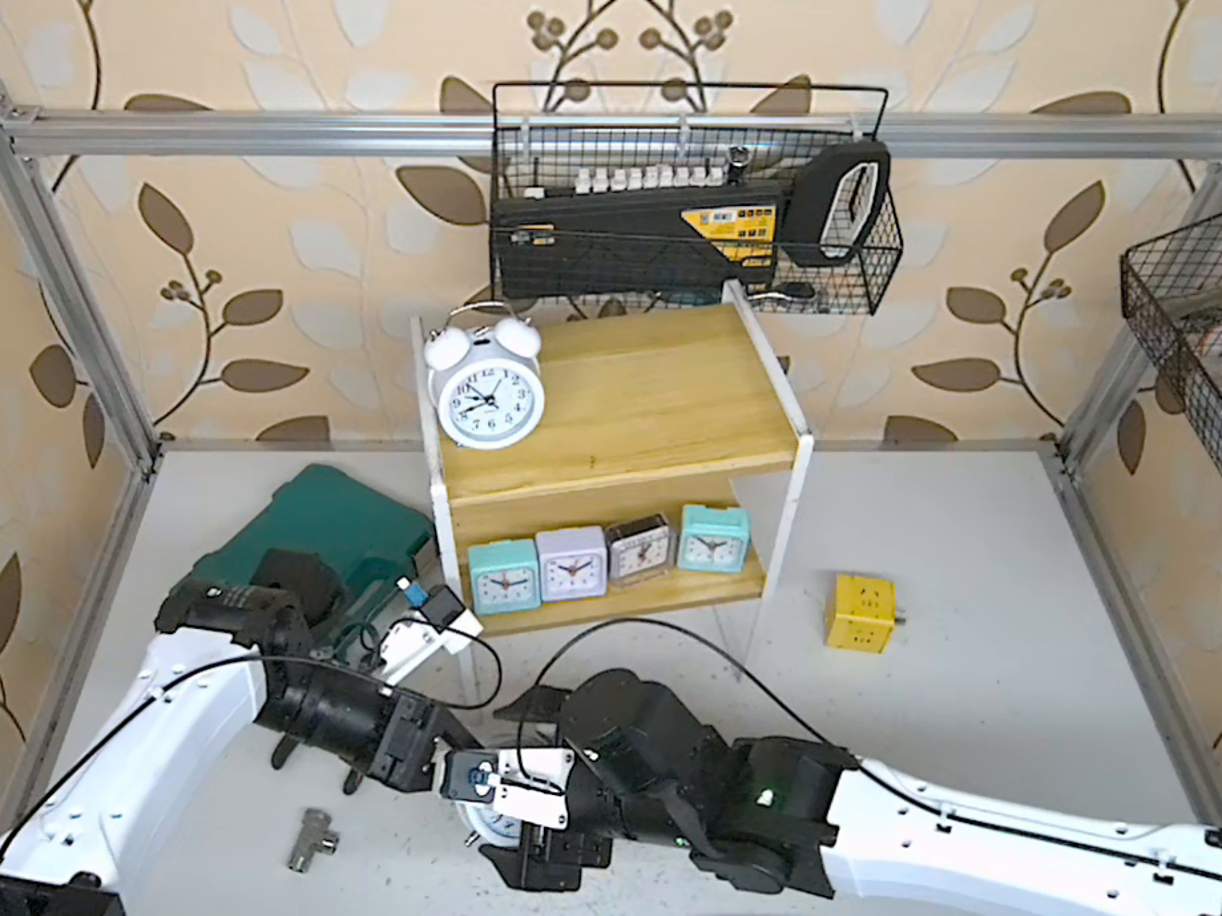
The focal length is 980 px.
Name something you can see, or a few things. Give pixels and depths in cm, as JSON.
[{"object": "lilac square alarm clock", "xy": [573, 561], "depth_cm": 86.1}, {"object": "clear square alarm clock", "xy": [637, 551], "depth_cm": 87.5}, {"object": "small grey metal clip", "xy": [315, 834], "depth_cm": 89.9}]
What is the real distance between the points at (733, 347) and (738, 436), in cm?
10.7
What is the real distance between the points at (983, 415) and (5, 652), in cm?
114.9
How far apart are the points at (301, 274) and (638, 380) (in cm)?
45.6
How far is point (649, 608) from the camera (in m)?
0.888
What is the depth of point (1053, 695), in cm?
101.0
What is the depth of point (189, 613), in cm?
59.5
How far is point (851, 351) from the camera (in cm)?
115.7
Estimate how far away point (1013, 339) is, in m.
1.139
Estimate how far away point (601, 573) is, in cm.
87.0
